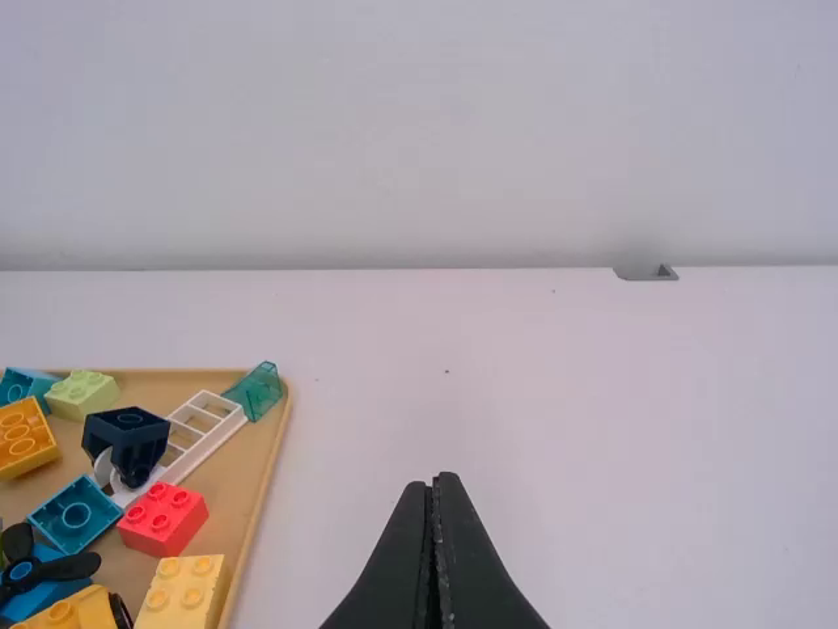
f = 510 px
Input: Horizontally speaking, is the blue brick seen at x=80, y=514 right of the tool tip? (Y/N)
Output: N
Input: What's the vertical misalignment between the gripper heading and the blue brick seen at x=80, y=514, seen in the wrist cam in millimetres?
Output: down by 146
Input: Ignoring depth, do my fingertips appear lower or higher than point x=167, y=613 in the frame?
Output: higher
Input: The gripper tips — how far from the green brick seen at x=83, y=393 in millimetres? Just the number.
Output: 359
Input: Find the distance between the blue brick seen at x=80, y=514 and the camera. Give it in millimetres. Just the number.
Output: 278
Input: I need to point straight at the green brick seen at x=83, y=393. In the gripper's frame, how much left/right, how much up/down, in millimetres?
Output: left by 245, then down by 131
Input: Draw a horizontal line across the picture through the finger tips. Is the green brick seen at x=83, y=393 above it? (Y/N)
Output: Y
